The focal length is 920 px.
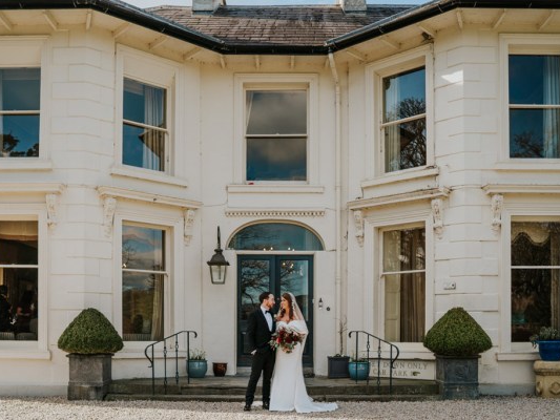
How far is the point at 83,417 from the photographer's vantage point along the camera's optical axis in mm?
13103

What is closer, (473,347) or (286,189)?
(473,347)

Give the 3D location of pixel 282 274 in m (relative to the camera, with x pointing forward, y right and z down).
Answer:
(17.86, 0.04, 1.25)

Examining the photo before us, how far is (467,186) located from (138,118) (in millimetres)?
6099

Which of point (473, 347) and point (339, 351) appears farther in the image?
point (339, 351)

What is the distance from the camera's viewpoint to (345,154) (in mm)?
17850

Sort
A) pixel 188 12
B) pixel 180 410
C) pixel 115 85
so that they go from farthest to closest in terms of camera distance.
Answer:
pixel 188 12 > pixel 115 85 > pixel 180 410

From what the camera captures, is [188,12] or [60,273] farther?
[188,12]

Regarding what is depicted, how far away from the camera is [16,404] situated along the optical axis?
47.3ft

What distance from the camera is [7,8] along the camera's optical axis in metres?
15.2

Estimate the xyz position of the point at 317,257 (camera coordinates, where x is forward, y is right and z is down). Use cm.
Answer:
(1769, 72, 92)

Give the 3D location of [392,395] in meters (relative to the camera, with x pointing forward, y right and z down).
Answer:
(14.98, 1.82, 3.01)

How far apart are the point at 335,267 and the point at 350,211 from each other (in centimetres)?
110

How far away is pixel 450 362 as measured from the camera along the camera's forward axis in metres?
14.8

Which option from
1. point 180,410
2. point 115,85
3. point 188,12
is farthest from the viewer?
point 188,12

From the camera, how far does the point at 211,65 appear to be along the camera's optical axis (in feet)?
59.3

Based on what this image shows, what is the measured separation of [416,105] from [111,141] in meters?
5.56

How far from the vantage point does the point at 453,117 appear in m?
15.9

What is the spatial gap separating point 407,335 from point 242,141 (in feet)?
16.1

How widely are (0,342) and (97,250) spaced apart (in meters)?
2.31

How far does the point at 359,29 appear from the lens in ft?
54.4

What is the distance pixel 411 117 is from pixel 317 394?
5399 mm

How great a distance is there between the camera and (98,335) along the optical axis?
14.7 metres
